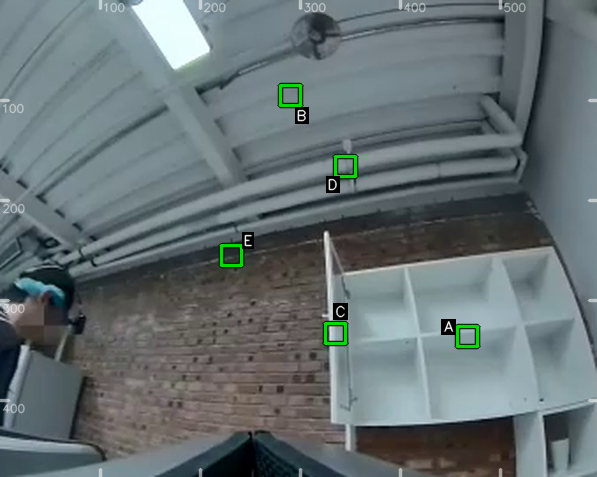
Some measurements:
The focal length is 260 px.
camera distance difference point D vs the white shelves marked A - 0.55 m
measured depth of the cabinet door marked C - 0.76 m
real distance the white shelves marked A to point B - 1.59 m
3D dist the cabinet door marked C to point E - 1.34 m
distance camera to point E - 1.94 m
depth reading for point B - 1.62 m
